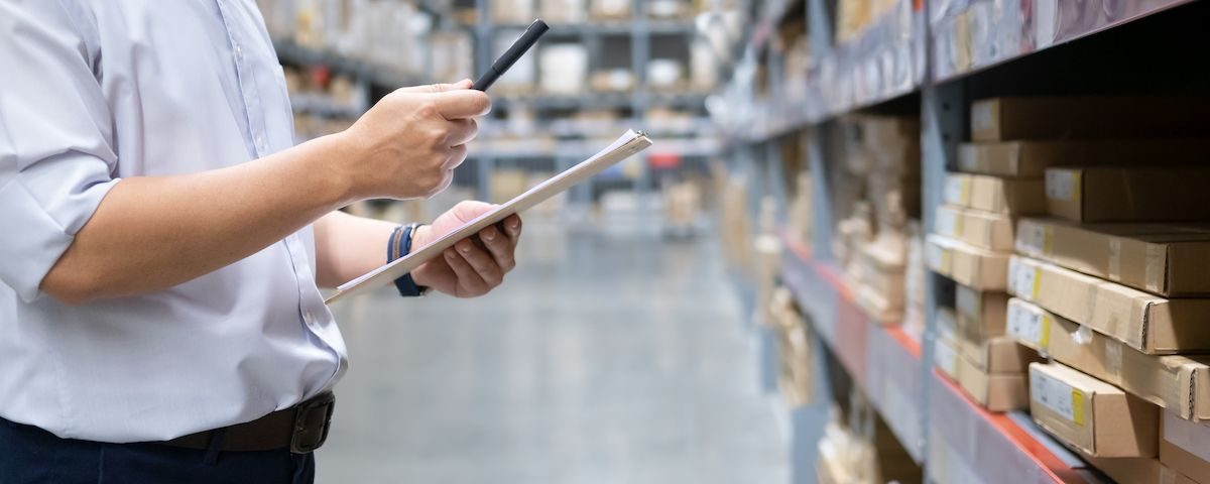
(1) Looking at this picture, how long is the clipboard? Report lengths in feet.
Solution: 0.9 feet
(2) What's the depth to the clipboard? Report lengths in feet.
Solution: 4.4 feet
